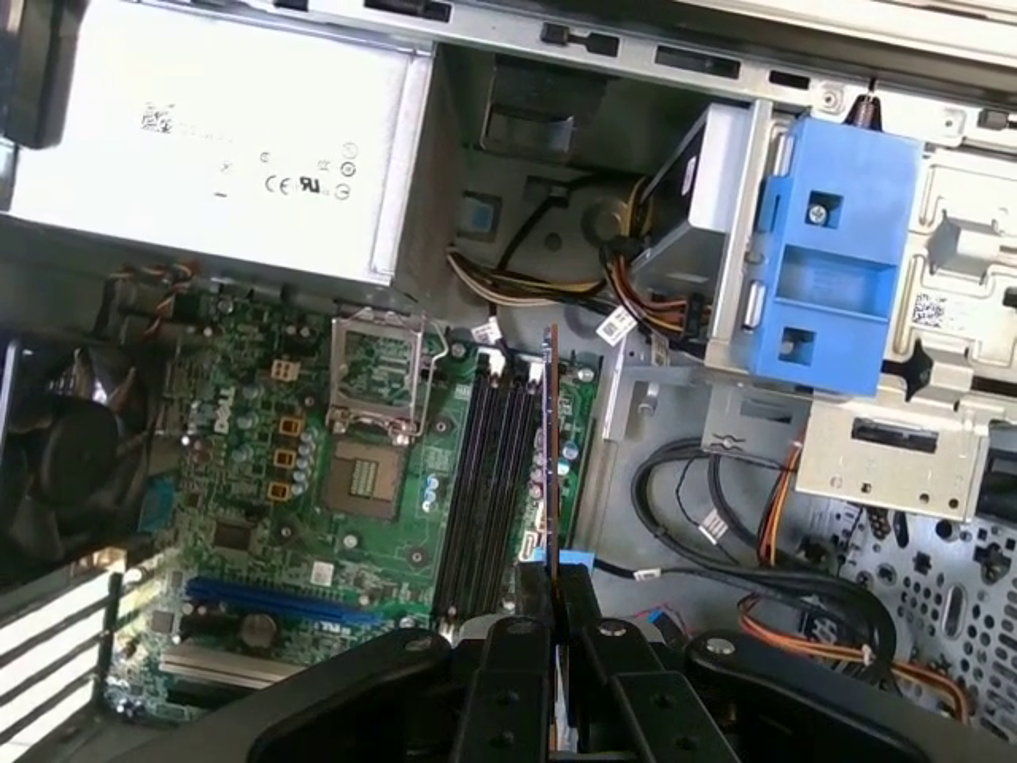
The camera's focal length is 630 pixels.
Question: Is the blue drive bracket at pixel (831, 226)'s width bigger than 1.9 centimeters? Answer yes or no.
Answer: Yes.

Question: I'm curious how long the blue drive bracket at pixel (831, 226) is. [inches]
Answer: 3.2 inches.

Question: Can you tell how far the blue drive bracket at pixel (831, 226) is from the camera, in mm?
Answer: 198 millimeters.

